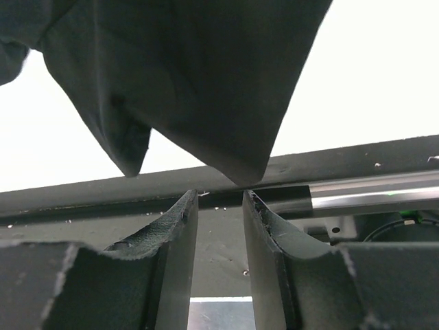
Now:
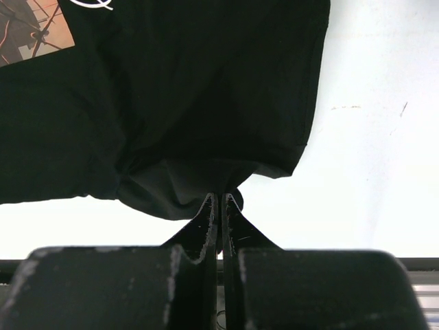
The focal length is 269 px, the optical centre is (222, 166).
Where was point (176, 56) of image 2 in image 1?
out of view
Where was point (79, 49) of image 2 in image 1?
out of view
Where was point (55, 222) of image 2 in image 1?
[17, 126]
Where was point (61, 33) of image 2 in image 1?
out of view
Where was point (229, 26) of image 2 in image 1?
out of view
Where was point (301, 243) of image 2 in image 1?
[387, 108]
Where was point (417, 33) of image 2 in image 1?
out of view
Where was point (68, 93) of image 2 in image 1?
out of view
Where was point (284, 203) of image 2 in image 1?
[352, 23]
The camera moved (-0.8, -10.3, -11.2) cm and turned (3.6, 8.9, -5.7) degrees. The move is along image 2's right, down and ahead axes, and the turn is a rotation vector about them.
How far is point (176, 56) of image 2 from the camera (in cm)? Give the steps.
In image 1: out of view, so can't triangulate
Depth by eye ≈ 21.9 cm
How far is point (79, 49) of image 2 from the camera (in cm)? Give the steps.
In image 1: out of view, so can't triangulate
Depth by eye ≈ 22.1 cm
